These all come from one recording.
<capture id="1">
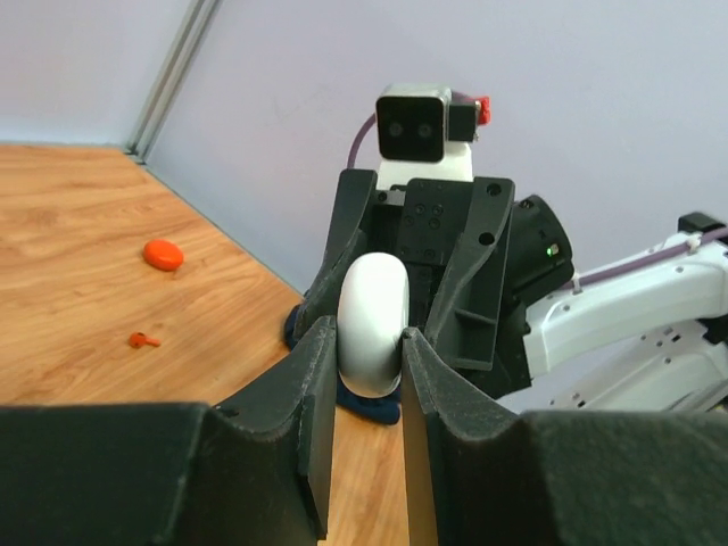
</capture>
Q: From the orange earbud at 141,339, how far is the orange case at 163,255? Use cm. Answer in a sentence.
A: The estimated distance from the orange case at 163,255 to the orange earbud at 141,339 is 15.5 cm.
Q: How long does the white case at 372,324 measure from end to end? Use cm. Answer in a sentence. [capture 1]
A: The physical length of the white case at 372,324 comes to roughly 4.6 cm.
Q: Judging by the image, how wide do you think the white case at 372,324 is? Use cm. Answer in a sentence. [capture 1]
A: The true width of the white case at 372,324 is 2.1 cm.
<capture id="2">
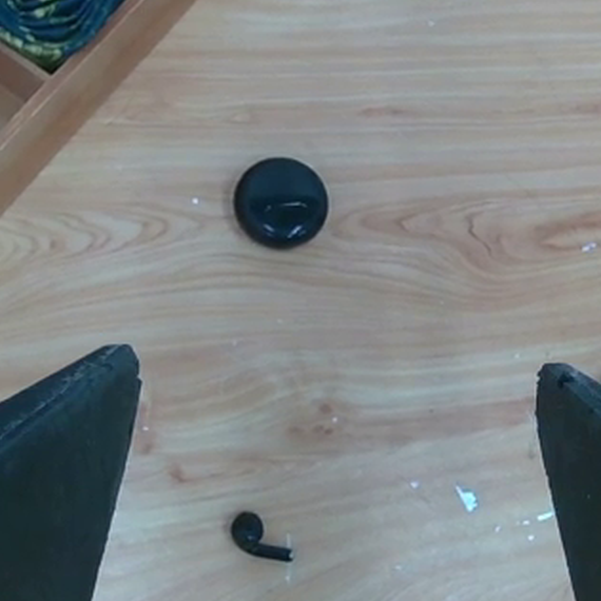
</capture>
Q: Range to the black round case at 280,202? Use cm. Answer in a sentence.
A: The distance from the camera to the black round case at 280,202 is 38.0 cm.
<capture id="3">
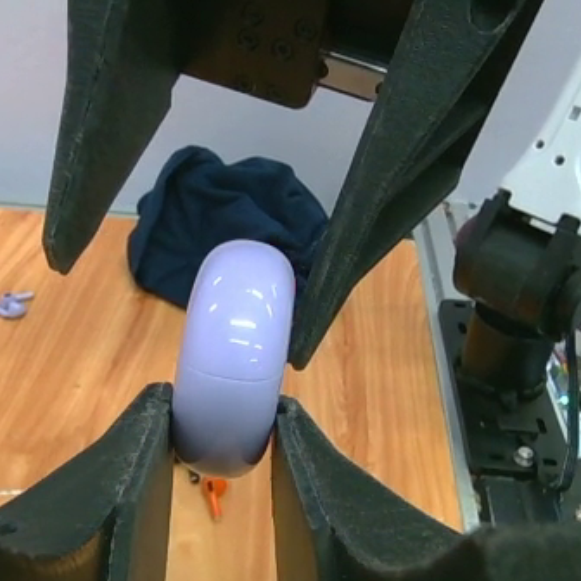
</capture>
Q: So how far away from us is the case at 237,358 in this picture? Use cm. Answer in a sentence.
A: The camera depth at the case at 237,358 is 12.1 cm.
